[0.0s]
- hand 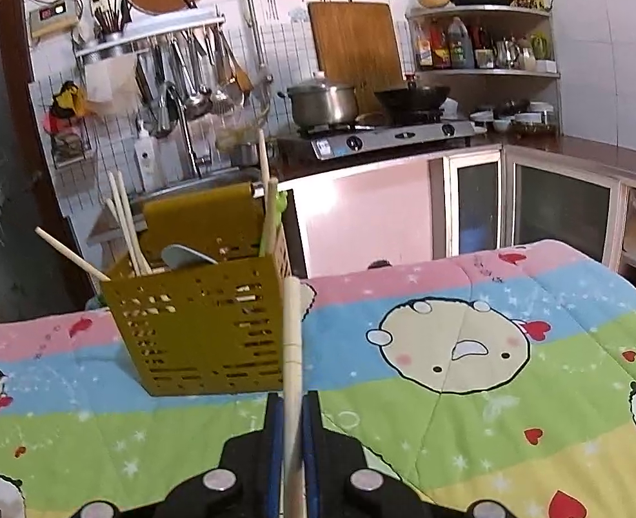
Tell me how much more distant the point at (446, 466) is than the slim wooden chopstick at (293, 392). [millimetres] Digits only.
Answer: 111
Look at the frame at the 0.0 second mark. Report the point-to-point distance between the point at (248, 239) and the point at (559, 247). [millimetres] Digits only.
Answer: 409
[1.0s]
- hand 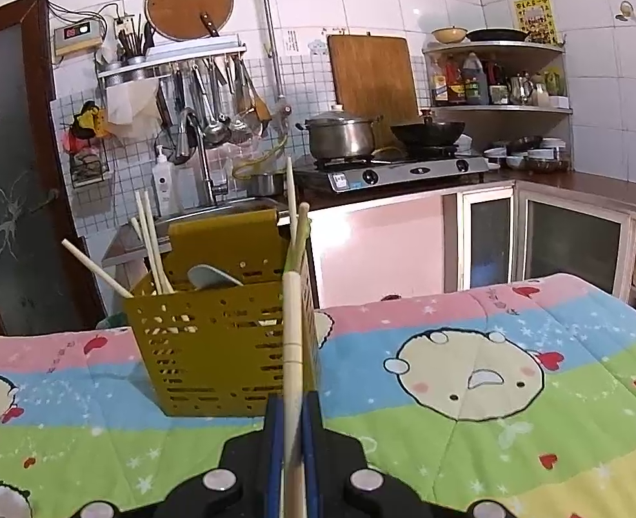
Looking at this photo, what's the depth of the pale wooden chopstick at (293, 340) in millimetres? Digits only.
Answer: 132
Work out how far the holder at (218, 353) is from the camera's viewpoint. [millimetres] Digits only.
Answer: 313
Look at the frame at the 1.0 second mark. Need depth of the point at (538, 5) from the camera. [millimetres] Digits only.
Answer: 1542
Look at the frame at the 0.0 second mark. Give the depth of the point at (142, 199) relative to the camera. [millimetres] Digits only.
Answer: 1300
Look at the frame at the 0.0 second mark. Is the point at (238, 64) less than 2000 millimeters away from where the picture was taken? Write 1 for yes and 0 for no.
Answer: 1
